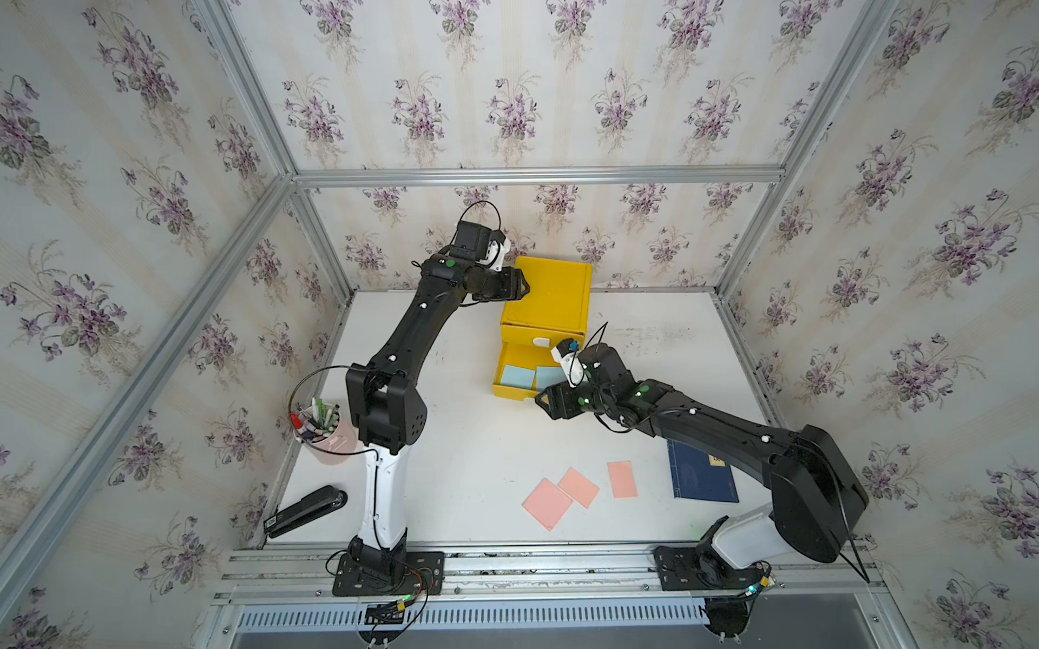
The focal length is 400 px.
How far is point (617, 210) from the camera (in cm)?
106.9
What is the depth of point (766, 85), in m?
0.846
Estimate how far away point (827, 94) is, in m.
0.826
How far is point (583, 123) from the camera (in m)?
0.905
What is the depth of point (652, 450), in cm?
90.6
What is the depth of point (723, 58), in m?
0.811
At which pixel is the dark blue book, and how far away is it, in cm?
(695, 477), 86.0 cm
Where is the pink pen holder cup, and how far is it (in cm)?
(305, 422), 83.5 cm
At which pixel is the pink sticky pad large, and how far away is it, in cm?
(547, 502), 83.8 cm
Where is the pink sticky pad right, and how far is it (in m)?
(622, 476), 0.877 m
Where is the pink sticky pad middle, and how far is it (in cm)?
(575, 484), 86.6 cm
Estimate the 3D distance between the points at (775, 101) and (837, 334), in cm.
53.2
